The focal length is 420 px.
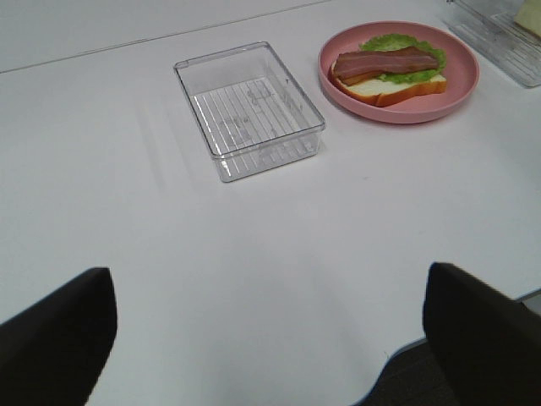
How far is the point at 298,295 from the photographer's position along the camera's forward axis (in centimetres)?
38.3

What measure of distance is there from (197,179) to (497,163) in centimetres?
34.5

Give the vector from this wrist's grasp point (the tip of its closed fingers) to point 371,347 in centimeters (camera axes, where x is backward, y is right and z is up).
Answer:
(-23.0, 8.6, -10.4)

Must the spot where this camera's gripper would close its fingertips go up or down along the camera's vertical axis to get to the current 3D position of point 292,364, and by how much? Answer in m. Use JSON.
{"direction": "down", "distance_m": 0.116}

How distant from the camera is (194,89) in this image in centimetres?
57.9

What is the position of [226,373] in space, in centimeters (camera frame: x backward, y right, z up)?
(-34.1, -3.5, -15.4)

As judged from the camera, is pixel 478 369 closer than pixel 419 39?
Yes

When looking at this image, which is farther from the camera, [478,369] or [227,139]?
[227,139]

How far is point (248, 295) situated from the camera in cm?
38.5

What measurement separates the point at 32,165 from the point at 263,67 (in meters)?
0.322

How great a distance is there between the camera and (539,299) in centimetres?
38.5

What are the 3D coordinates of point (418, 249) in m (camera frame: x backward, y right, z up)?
(-0.411, 0.147, -0.063)

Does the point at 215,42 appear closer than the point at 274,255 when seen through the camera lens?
No

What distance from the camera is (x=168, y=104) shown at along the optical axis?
574 mm

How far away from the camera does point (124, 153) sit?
0.514m

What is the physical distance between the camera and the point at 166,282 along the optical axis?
397 millimetres

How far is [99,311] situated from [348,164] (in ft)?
1.339

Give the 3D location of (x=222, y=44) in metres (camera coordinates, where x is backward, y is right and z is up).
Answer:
(-0.667, -0.074, 0.223)

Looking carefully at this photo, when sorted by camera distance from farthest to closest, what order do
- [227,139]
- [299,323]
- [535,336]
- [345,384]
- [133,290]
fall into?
[227,139], [133,290], [299,323], [345,384], [535,336]

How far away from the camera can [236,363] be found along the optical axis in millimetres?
347

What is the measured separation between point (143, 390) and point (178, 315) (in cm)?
6.5

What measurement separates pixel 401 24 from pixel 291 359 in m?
0.505

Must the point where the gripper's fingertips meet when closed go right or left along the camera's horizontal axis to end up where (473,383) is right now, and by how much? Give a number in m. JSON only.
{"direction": "right", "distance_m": 0.047}

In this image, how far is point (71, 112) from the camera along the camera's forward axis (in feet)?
1.865

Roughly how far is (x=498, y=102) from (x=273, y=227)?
35.2 cm

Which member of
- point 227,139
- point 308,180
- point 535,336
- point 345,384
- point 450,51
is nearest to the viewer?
point 535,336

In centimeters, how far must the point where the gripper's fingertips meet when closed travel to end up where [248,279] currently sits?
28.2
